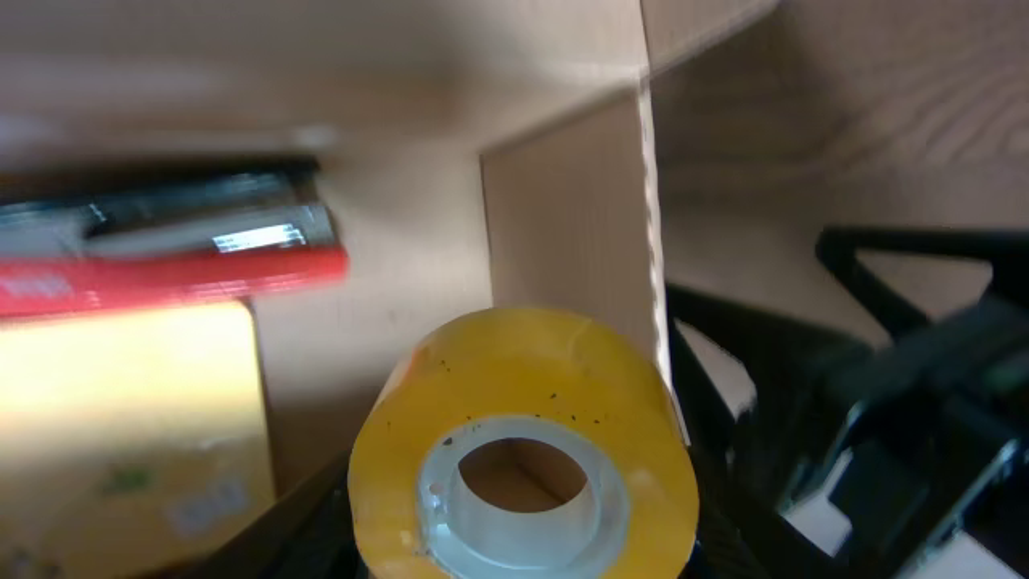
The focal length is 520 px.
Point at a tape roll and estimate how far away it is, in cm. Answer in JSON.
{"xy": [523, 480], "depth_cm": 21.3}
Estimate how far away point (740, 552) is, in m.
0.06
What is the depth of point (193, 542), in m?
0.16
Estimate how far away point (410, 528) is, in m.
0.08
